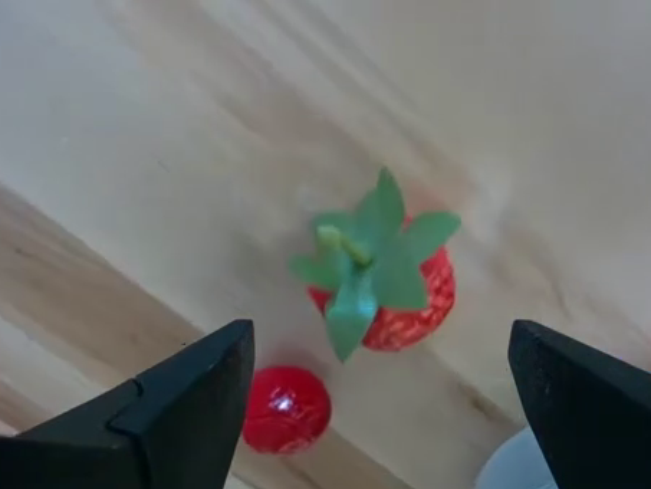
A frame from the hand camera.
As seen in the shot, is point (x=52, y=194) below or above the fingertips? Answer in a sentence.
Point (x=52, y=194) appears above the fingertips in the shot.
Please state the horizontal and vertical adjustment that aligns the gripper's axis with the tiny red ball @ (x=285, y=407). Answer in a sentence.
Shift 28 mm to the left and 26 mm down.
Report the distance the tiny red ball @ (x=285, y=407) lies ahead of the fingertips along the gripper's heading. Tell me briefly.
Estimated 10 mm.
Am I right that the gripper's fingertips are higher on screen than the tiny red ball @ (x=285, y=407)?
Yes.
